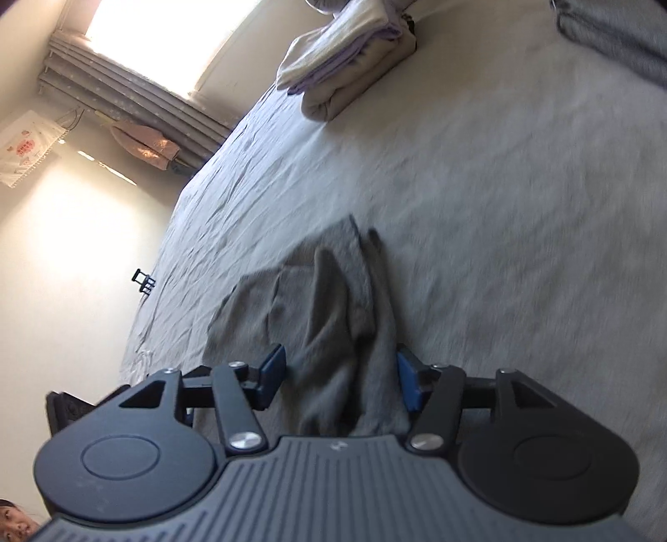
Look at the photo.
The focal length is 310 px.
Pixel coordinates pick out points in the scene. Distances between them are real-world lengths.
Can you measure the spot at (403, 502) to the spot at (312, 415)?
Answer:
9.7 cm.
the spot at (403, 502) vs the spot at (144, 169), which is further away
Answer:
The spot at (144, 169).
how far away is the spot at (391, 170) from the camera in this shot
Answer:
24.4 cm.
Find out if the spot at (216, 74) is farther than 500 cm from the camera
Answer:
No.
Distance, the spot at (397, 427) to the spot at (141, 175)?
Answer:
309.2 cm.
